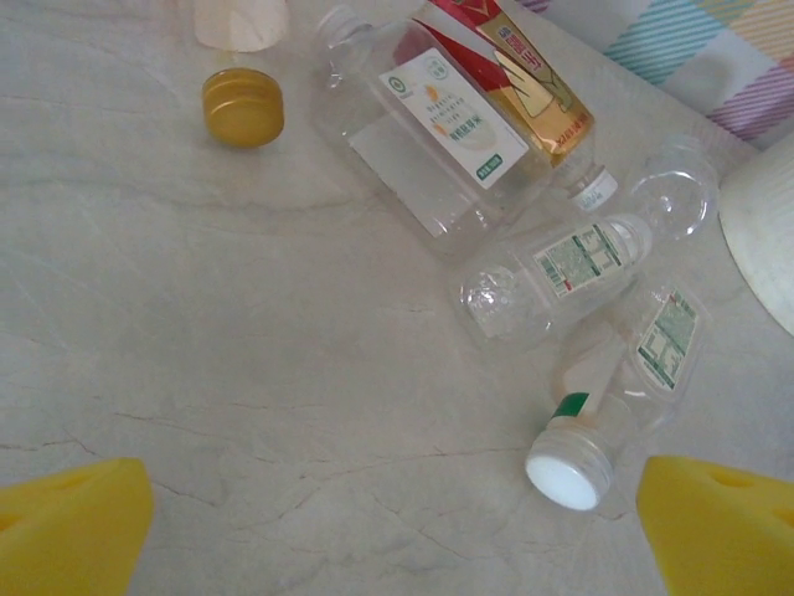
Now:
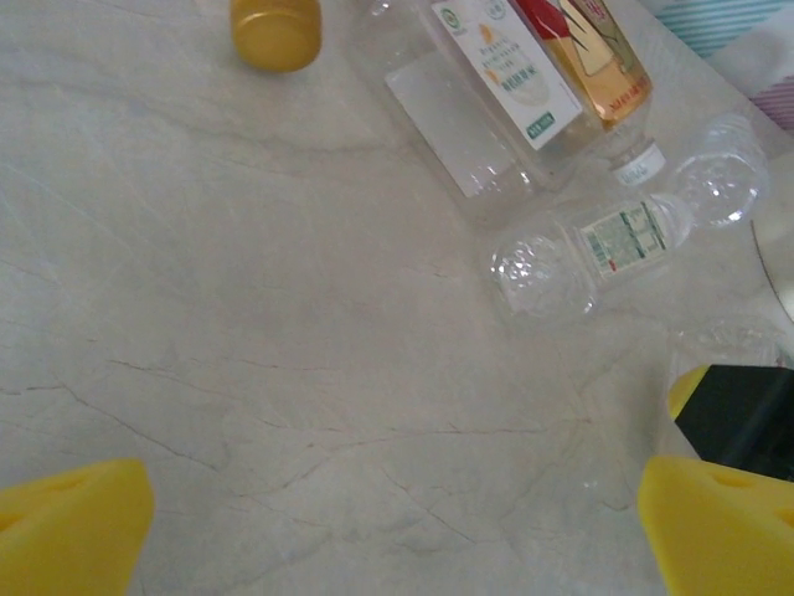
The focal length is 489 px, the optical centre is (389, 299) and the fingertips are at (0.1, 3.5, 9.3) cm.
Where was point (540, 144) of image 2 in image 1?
[489, 183]
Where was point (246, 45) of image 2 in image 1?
[219, 128]
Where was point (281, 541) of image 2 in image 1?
[279, 569]
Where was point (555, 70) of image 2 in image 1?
[499, 116]
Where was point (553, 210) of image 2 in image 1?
[506, 241]
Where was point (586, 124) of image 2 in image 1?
[534, 160]
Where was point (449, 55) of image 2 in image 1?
[399, 116]
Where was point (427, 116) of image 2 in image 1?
[388, 169]
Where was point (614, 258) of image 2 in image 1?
[569, 279]
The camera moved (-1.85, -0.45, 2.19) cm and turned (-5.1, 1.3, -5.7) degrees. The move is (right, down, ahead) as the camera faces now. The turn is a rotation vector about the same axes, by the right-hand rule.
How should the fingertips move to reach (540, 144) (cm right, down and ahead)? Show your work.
Same point in image 1: (489, 183)
Lens distortion: small
With the camera's turn undone = (489, 183) rotated by (5.1, -1.3, 5.7) degrees = (493, 147)
Shift in x = 493 − 540 = -47 px
Pixels from centre = 493 − 389 = 104 px
Depth = (focal length × move right − pixels from centre × move ahead) ÷ shift = (489 × (-1.85) − 104 × 2.19) ÷ (-47) = (-904.65 − 227.76) ÷ (-47) = -1132.41 ÷ (-47) = 24.1 cm
Right of the camera = (x − centre x) × depth ÷ focal length = (540 − 389) × 24.1 ÷ 489 = 7.4 cm
Down from the camera = (y − centre y) × depth ÷ focal length = (144 − 299) × 24.1 ÷ 489 = -7.6 cm
From the fingertips = (right, down, depth) − fingertips = (7.4, -7.6, 24.1) − (0.1, 3.5, 9.3) = (7.3, -11.1, 14.8) cm
Between the fingers? no
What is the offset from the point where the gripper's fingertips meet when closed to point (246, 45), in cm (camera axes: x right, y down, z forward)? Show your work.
Same point in image 1: (219, 128)
Lens distortion: small
With the camera's turn undone = (219, 128) rotated by (5.1, -1.3, 5.7) degrees = (221, 58)
Shift in x = 221 − 246 = -25 px
Pixels from centre = 221 − 389 = -168 px
Depth = (focal length × move right − pixels from centre × move ahead) ÷ shift = (489 × (-1.85) − (-168) × 2.19) ÷ (-25) = (-904.65 − (-367.92)) ÷ (-25) = -536.73 ÷ (-25) = 21.5 cm
Right of the camera ≈ -6.4 cm
Down from the camera ≈ -11.3 cm
From the fingertips = (right, down, depth) − fingertips = (-6.4, -11.3, 21.5) − (0.1, 3.5, 9.3) = (-6.5, -14.8, 12.2) cm
Between the fingers? no
